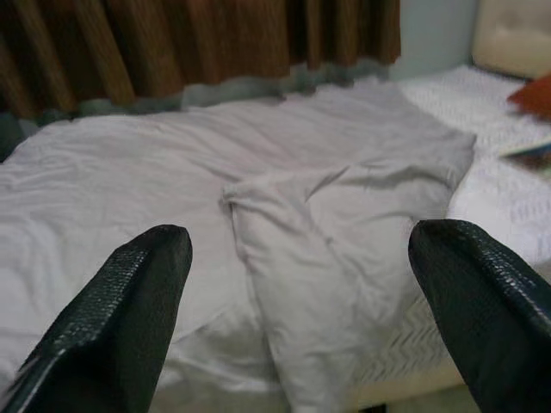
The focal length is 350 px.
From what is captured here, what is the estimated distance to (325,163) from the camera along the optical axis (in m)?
0.852

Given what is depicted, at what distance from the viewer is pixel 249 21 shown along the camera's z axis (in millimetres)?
1097

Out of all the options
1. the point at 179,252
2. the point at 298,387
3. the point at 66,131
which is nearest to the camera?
the point at 179,252

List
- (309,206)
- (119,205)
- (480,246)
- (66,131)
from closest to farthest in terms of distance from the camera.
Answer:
(480,246)
(309,206)
(119,205)
(66,131)

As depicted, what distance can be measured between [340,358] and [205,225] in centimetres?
34.5

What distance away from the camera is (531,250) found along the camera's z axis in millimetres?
575

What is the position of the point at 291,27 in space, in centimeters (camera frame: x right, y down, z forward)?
(4.3, -58.3, 113.7)

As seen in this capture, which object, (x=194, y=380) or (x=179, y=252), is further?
(x=194, y=380)

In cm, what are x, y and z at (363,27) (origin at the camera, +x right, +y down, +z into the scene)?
(29.4, -61.7, 120.2)

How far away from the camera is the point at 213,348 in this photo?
49.9 cm

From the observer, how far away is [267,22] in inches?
41.44

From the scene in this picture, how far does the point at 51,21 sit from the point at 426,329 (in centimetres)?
125.0

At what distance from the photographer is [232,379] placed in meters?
0.502

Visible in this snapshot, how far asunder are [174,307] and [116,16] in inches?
48.14

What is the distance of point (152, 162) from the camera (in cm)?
92.7

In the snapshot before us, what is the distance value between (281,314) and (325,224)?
6.86 inches

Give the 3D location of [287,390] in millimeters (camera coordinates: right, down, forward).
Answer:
(13, 251, 477)

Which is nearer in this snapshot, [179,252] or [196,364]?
[179,252]

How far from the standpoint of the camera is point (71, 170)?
921 mm

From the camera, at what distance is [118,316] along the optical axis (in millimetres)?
60

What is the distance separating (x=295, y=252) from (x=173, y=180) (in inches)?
17.03

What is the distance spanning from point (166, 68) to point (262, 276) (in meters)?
0.882

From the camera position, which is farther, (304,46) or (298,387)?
(304,46)
